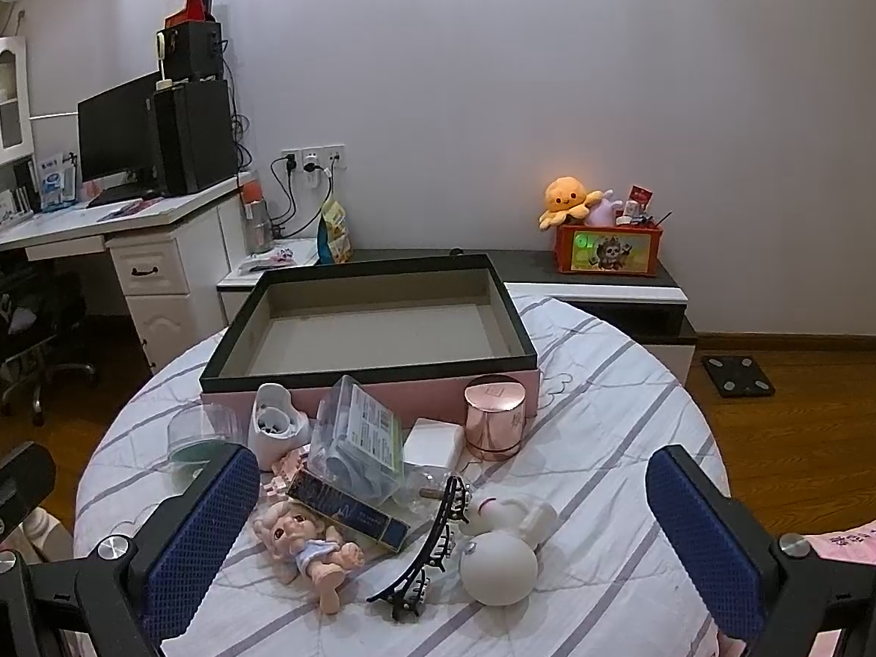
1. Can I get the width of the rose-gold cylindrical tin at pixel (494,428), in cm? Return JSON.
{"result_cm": 4.3}
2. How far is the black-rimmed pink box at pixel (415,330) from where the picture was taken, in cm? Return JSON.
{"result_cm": 51.3}
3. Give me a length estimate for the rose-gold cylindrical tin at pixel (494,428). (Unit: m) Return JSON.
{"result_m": 0.066}
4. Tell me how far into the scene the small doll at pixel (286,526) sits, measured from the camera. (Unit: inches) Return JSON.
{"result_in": 9.7}
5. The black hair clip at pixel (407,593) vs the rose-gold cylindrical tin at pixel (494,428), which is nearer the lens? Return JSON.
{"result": "black hair clip"}
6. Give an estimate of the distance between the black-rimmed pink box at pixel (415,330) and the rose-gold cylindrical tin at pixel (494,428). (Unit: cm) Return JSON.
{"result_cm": 20.8}
